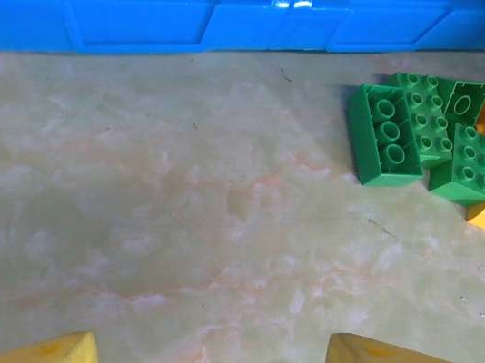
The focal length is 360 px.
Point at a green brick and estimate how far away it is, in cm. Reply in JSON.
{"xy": [380, 122], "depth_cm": 23.1}
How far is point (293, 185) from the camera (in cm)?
22.3
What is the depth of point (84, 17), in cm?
17.2
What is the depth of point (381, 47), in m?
0.239
